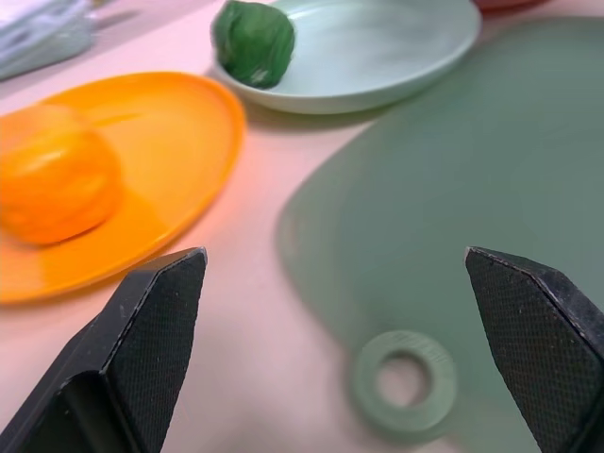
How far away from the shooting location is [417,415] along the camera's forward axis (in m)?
0.12

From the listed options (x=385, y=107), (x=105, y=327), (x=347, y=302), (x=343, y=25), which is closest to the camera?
(x=105, y=327)

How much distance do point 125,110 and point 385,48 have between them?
8.33 inches

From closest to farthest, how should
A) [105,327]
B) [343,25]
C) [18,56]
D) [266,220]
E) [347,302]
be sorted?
[105,327] → [347,302] → [266,220] → [343,25] → [18,56]

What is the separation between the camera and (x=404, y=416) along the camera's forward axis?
0.12 meters

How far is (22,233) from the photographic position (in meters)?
0.20

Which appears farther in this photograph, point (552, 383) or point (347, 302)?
point (347, 302)

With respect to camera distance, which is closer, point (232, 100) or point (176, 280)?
point (176, 280)

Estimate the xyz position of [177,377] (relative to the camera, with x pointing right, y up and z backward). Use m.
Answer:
(-0.026, -0.032, -0.079)

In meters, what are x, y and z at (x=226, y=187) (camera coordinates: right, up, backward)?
(-0.044, 0.024, -0.221)

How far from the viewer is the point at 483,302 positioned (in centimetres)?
9.1

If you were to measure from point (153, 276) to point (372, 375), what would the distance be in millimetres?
93

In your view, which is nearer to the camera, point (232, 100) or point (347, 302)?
point (347, 302)

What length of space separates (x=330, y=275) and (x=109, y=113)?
23.8 centimetres

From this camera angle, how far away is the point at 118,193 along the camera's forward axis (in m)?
0.22

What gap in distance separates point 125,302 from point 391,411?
9.8 cm

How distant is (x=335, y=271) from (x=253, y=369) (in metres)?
0.05

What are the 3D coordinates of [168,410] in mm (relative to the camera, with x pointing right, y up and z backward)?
(-27, -36, -73)

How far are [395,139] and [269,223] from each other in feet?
0.30

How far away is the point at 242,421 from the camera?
0.430ft

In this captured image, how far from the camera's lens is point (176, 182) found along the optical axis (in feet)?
0.74

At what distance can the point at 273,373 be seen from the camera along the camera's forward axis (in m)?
0.14

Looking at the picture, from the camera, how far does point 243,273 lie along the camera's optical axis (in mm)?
178
